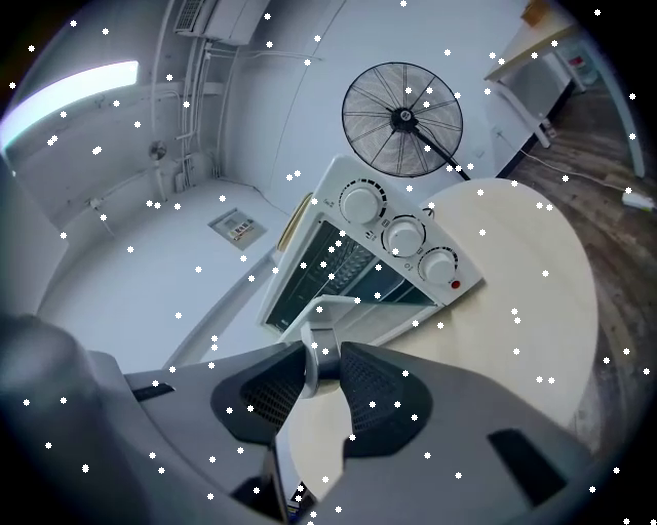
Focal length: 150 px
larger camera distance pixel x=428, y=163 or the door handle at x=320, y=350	pixel x=428, y=163
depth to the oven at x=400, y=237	0.16m
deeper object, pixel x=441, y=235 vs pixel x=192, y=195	pixel x=192, y=195
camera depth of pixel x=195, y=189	1.59m
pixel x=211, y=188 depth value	1.72m
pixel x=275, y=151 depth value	1.57m
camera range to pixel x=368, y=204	0.15m
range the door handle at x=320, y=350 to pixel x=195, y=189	2.56m
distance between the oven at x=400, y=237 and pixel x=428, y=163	1.11m
